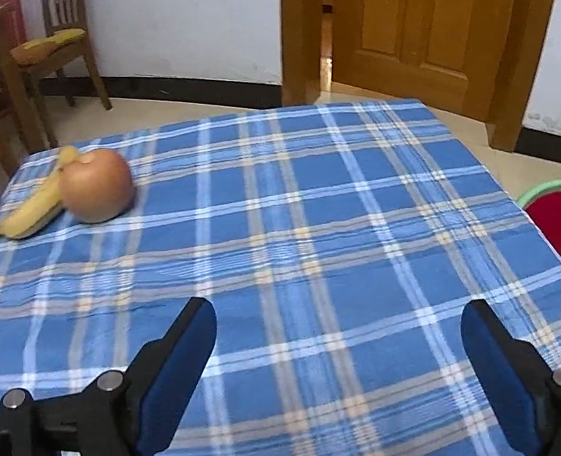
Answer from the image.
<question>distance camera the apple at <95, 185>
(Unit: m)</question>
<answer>around 0.306 meters</answer>
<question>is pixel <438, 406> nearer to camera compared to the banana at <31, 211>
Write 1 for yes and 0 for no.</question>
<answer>1</answer>
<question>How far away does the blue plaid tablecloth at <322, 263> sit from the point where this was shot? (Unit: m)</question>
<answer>around 0.291 meters</answer>
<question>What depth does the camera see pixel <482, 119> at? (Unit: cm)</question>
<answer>around 144.5 centimeters</answer>
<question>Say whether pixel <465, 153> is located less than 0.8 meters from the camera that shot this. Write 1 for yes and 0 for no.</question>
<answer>1</answer>
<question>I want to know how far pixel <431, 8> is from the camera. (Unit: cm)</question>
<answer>around 127.6 centimeters</answer>
